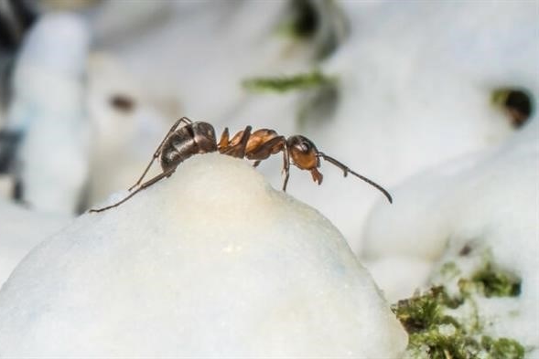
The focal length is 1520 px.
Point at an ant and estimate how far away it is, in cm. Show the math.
Pixel: (235, 147)
Edge pixels: (90, 210), (389, 194)
Size in pixels = √((389 - 90)² + (210 - 194)²) = 299 px
Actual size ≈ 1.3 cm
Distance from the camera = focal length × actual size / size in pixels = 1520 × 1.3 / 299 = 6.6 cm
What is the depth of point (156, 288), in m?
0.056
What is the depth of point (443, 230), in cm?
7.1
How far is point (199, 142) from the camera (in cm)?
6.4
